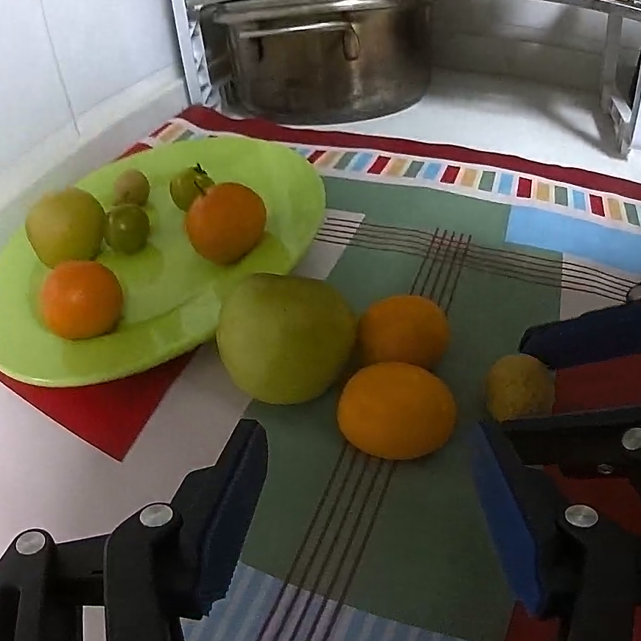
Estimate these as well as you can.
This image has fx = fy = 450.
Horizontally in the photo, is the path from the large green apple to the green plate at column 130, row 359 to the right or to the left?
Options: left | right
left
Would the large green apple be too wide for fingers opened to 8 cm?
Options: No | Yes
No
